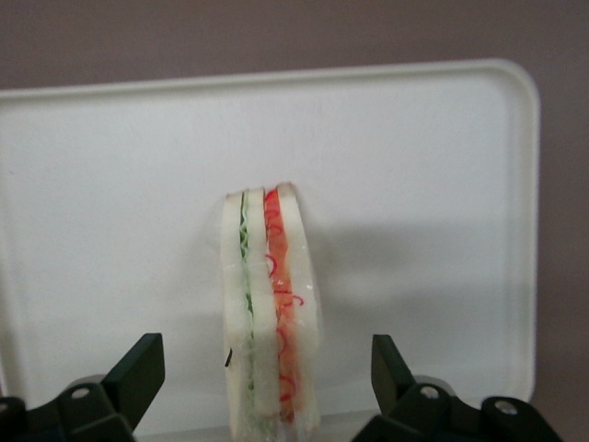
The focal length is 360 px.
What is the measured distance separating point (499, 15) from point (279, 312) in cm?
24.3

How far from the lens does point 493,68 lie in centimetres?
24.3

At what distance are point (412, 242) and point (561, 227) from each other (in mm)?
113

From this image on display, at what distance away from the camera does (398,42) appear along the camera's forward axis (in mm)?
237

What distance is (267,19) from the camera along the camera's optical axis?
0.230 m

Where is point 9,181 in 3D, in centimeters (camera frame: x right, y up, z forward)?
(-18.6, 2.8, 23.0)

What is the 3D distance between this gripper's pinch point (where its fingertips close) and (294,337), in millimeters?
19

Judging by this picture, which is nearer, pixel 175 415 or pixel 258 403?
pixel 258 403

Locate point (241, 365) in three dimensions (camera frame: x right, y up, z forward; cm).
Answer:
(-2.7, -6.8, 17.3)

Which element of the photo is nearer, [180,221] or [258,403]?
[258,403]

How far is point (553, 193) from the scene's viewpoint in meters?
0.258

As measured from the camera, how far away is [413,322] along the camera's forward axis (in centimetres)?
26.4

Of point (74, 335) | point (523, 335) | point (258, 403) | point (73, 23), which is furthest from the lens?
point (523, 335)

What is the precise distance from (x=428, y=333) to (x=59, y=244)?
268 mm

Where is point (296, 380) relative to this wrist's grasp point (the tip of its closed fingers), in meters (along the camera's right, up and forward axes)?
(0.012, -0.023, 0.010)

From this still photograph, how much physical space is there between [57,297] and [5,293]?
0.032 meters

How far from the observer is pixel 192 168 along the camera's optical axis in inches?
9.40

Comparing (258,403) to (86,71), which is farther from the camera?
(86,71)

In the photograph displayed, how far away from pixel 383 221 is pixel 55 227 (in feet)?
0.729

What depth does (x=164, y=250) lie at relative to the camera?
244mm

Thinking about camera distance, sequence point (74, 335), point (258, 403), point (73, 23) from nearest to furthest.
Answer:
point (258, 403), point (73, 23), point (74, 335)

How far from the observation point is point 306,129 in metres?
0.241

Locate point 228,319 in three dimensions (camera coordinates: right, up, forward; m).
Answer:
(-0.035, -0.048, 0.183)

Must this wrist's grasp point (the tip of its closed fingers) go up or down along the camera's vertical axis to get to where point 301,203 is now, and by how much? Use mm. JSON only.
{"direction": "up", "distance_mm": 68}

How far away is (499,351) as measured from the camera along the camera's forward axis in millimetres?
272

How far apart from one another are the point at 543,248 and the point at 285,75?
0.225 metres

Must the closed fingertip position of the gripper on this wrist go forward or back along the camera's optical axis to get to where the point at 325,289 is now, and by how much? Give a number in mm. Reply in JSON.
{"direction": "forward", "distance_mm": 92}
